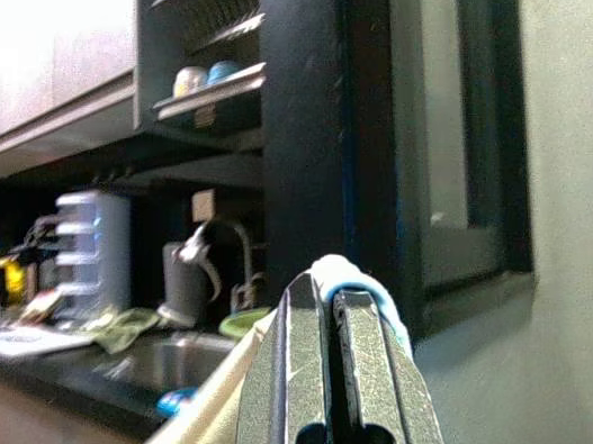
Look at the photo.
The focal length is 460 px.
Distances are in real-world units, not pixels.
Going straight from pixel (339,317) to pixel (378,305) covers 0.01m.
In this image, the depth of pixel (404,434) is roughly 0.06m.
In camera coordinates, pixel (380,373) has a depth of 0.07m.
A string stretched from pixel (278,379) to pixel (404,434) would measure 0.02m.
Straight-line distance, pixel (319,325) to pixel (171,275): 0.92m.
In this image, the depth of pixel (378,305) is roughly 0.09m.
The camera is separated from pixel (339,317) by 0.08m.
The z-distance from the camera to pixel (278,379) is 0.07m.
